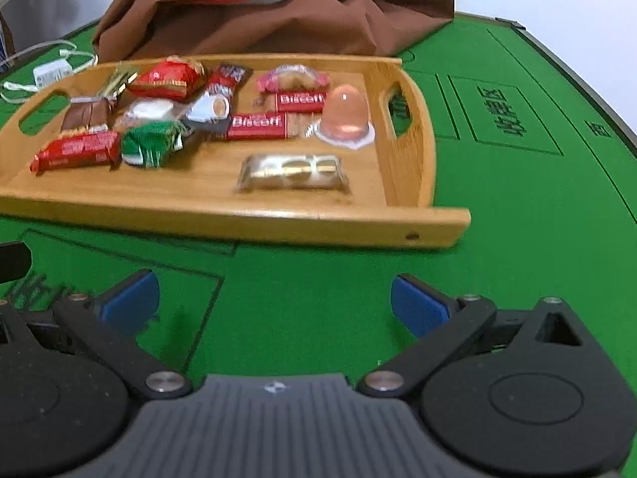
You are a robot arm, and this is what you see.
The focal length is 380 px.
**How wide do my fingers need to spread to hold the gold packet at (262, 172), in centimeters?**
2.1 centimeters.

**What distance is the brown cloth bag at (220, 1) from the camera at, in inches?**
14.5 inches.

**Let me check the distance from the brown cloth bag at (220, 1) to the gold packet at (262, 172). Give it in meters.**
0.240 meters.

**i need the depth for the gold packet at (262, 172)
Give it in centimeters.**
22.8 centimeters.

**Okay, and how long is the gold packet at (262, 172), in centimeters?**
6.4 centimeters.

